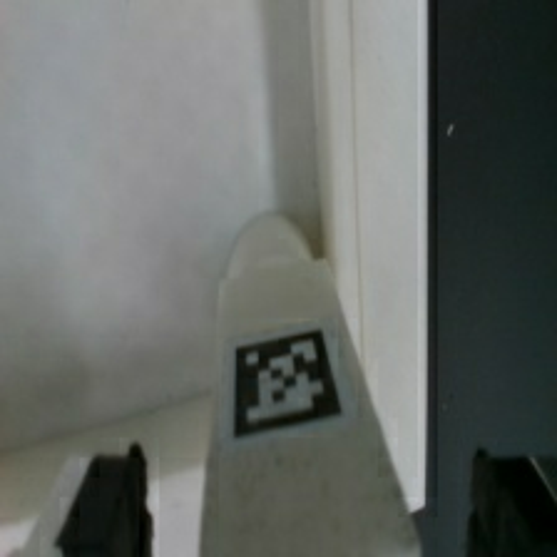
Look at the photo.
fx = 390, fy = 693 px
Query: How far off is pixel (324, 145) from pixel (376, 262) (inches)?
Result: 1 in
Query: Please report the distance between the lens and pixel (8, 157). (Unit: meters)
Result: 0.12 m
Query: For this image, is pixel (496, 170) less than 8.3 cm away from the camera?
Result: no
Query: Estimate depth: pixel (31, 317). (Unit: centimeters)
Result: 13 cm
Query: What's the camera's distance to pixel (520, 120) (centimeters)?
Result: 14 cm
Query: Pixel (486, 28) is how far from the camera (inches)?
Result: 5 in
